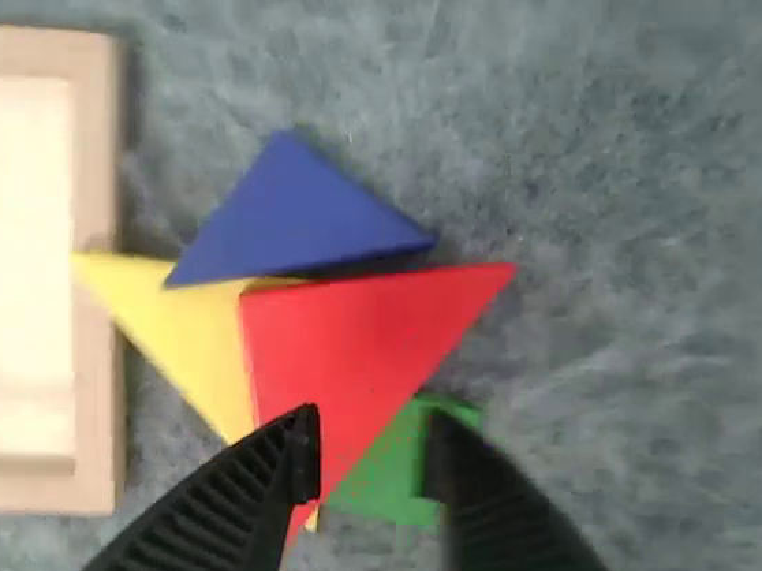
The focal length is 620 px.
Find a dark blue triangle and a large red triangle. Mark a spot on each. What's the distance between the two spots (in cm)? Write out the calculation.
Dark blue triangle: at (292, 217), depth: about 15.7 cm
Large red triangle: at (350, 347), depth: about 15.4 cm
Difference in the image plane: about 3.6 cm
Depth difference = 15.7 - 15.4 = 0.3 cm
Distance = sqrt(difference in the image plane^2 + depth difference^2) = sqrt(3.6^2 + 0.3^2) = 3.6 cm
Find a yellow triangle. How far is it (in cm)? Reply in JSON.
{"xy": [183, 328], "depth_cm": 15.9}
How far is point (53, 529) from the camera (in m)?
0.182
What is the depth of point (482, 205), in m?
0.166
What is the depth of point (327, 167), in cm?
15.8
